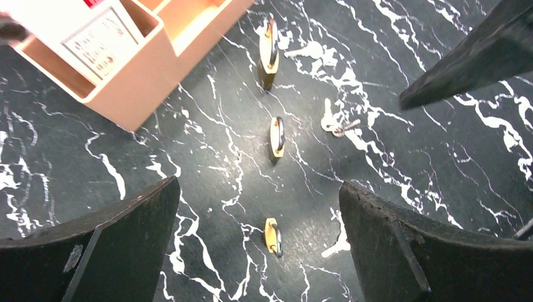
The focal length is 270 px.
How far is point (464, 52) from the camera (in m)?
0.12
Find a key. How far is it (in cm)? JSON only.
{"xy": [313, 50], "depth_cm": 30.5}
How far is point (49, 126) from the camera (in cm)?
26.9
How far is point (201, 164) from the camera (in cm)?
27.4
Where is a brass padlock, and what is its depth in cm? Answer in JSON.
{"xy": [269, 51], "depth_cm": 25.0}
